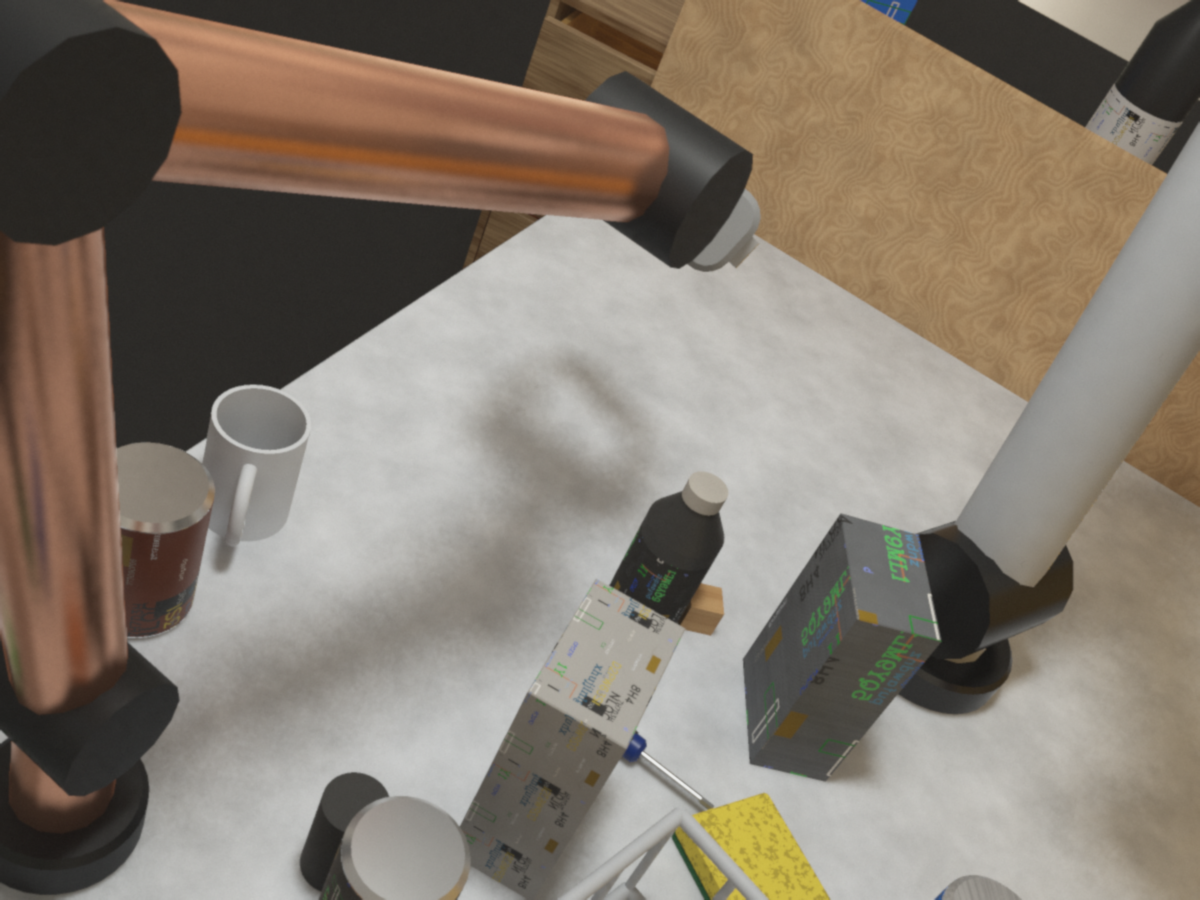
Question: In this picture, how far from the camera is the can seen at 161,533 (millimeters)? Roughly is fine. Tell me briefly.
Answer: 753mm from the camera.

Question: In this picture, how far from the camera is the surface at 64,443 (millimeters)? Roughly is fine. Tell me briefly.
Answer: 461mm from the camera.

Question: In this picture, how far from the camera is the surface at 161,517 (millimeters)? Roughly is fine. Tell me briefly.
Answer: 755mm from the camera.

Question: In this picture, how far from the camera is the box seen at 838,648 (millimeters)? Roughly is fine. Tell me briefly.
Answer: 825mm from the camera.

Question: In this picture, how far from the camera is the block seen at 703,610 (millimeters)? Roughly is fine. Tell me briefly.
Answer: 970mm from the camera.

